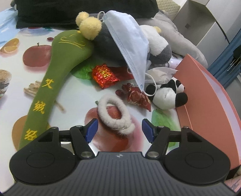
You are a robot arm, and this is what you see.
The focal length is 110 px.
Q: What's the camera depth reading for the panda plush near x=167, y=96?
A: 9.0 in.
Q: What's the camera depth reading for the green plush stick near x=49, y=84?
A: 5.3 in.
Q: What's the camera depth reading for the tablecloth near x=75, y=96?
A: 7.1 in.
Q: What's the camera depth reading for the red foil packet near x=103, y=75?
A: 8.4 in.
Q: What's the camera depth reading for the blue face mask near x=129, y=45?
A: 7.4 in.
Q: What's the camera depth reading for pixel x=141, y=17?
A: 14.8 in.
